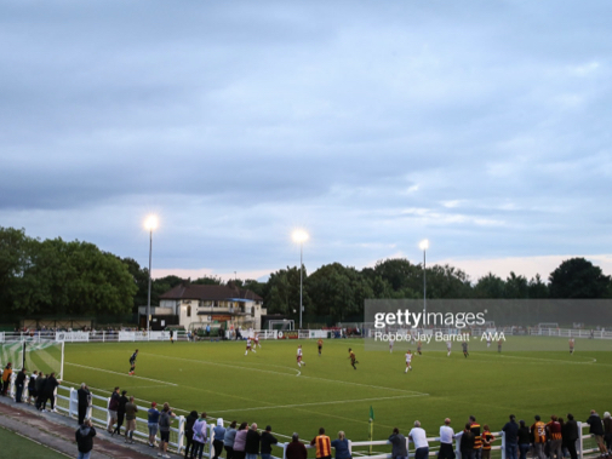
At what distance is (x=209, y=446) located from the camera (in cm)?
1802

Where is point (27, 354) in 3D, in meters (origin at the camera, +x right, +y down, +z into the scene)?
(-13.10, 5.87, 31.26)

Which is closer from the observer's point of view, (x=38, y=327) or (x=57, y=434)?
(x=57, y=434)

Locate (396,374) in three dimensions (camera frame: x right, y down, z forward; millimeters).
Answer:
(5468, 8771, 40838)

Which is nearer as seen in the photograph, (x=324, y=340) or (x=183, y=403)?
(x=183, y=403)

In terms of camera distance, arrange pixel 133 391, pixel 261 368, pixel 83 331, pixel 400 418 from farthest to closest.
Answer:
pixel 83 331, pixel 261 368, pixel 133 391, pixel 400 418

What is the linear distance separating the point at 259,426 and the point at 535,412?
11437mm

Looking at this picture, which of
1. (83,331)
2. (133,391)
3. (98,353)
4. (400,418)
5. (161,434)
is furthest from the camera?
(83,331)

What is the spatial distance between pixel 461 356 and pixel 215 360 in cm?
2082

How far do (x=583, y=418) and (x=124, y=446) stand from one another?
56.4 feet

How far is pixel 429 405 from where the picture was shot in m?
28.4

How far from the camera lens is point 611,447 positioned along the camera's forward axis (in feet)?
64.9

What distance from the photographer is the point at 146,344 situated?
2582 inches

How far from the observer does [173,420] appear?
2259cm

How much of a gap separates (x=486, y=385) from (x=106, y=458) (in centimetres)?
2344

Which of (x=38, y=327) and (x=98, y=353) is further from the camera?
(x=38, y=327)

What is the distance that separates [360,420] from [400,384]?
11.9 metres

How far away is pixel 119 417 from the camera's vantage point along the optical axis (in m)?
21.0

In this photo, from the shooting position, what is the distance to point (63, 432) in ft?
68.5

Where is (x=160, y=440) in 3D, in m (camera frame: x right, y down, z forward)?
(-4.07, 5.89, 18.71)

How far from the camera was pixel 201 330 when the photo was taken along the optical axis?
3094 inches

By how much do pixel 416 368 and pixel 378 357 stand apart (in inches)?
372

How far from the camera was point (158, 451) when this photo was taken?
18.9 metres
